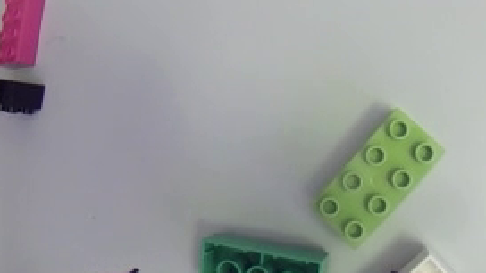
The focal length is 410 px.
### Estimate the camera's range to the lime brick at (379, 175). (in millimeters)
181mm

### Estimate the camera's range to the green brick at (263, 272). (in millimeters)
208mm

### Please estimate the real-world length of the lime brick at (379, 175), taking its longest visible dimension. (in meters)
0.061m

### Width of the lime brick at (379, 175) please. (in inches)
1.2in

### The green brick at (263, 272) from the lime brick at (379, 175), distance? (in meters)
0.078m

